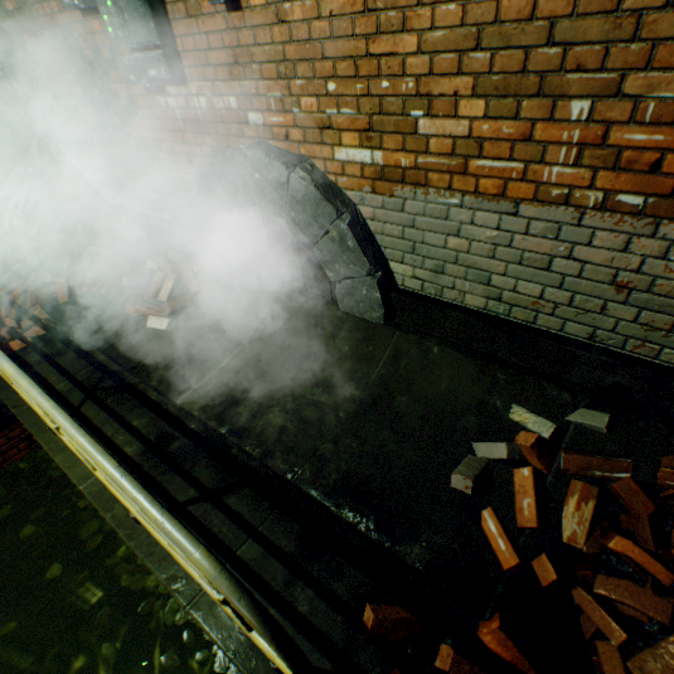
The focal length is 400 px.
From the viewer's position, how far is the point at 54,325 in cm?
441

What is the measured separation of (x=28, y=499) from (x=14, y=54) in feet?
17.2

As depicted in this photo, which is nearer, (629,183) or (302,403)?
(629,183)

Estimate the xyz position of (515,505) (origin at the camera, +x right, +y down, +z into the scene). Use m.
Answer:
(0.97, 0.92, 2.15)

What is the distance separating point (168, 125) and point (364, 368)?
2851mm

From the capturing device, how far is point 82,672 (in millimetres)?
5628

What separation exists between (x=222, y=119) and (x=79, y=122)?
2634 millimetres

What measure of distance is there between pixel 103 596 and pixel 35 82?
7.16 meters

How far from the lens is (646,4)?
1.55m

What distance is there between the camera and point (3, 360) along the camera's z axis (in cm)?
173

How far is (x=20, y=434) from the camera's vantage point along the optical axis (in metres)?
4.52

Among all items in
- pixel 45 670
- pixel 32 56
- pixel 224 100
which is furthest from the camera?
pixel 45 670

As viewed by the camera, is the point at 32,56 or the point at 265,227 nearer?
the point at 265,227

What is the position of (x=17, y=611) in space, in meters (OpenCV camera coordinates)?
(-4.22, 3.63, 5.10)

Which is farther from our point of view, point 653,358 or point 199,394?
point 199,394

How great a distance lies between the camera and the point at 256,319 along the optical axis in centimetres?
363

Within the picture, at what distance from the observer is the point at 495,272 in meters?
2.49

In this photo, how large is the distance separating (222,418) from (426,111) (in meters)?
2.37

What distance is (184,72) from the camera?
325 cm

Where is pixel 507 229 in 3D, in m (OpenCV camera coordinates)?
(0.96, -0.59, 2.31)

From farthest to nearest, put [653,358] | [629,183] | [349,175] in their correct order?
[349,175] → [653,358] → [629,183]

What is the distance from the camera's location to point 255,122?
10.1 feet

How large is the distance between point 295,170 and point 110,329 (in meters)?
2.58
